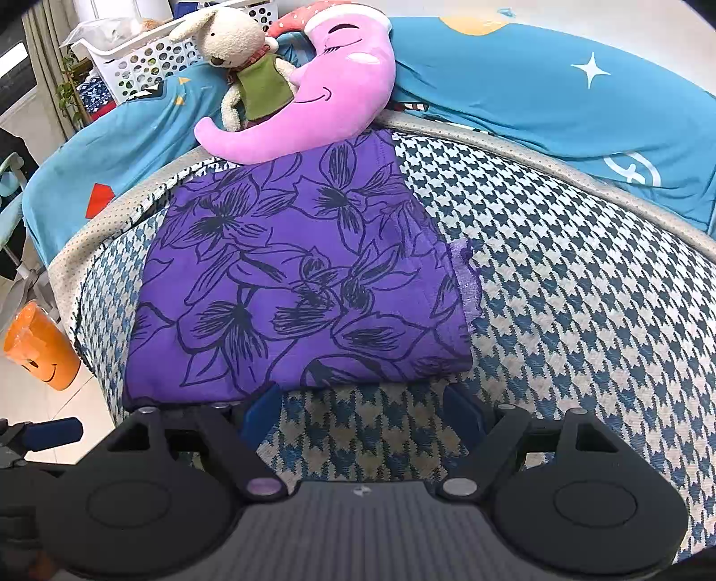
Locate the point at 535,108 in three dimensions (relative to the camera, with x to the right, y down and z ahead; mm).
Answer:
(219, -253, 322)

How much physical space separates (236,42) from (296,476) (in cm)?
53.5

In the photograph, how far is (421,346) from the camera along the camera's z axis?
18.5 centimetres

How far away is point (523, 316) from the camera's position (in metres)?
0.23

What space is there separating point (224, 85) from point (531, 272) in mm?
545

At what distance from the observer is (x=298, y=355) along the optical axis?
0.613ft

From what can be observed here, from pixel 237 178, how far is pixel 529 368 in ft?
1.00

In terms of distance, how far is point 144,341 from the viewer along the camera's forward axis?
0.21 metres

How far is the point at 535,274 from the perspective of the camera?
0.809 feet

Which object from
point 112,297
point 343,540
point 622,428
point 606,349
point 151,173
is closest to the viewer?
point 343,540

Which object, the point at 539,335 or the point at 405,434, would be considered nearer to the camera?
the point at 405,434

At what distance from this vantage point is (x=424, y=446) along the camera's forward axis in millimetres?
184

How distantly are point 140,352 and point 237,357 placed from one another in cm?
8.9

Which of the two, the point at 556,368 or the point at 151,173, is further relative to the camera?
the point at 151,173

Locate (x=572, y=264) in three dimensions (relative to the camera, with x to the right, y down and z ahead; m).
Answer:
(0.180, -0.038, 0.243)

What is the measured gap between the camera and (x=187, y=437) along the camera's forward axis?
78mm

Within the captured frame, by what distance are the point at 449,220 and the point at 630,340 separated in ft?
0.64

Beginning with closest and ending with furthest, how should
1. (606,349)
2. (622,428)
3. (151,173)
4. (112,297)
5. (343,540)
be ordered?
(343,540)
(622,428)
(606,349)
(112,297)
(151,173)

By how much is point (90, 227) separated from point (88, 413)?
0.64 m

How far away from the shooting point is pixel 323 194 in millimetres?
281

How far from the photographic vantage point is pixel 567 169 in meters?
0.32

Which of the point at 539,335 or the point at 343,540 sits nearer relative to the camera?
the point at 343,540

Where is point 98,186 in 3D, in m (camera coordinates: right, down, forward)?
(-0.404, -0.188, 0.363)
